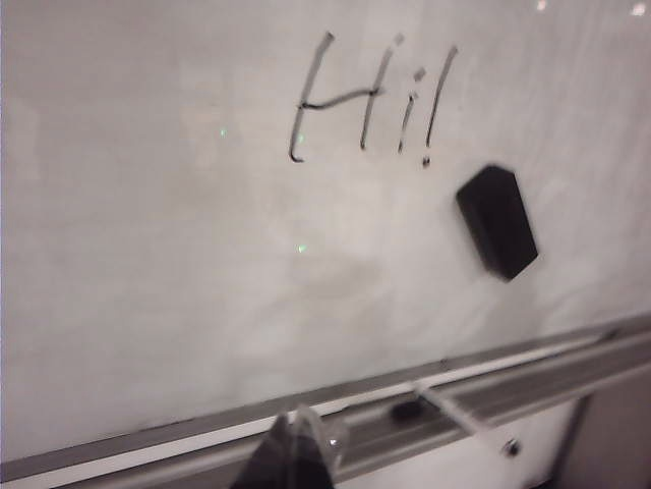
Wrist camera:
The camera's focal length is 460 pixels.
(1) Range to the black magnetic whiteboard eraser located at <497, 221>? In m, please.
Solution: 0.444 metres
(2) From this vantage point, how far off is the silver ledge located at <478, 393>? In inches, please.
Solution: 20.7 inches
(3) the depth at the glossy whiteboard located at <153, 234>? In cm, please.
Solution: 32.0 centimetres
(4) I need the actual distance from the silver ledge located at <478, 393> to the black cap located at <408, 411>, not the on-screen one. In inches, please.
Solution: 3.6 inches
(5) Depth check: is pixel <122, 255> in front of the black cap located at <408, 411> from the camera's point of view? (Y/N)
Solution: Y
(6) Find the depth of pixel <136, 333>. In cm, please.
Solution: 34.5 centimetres
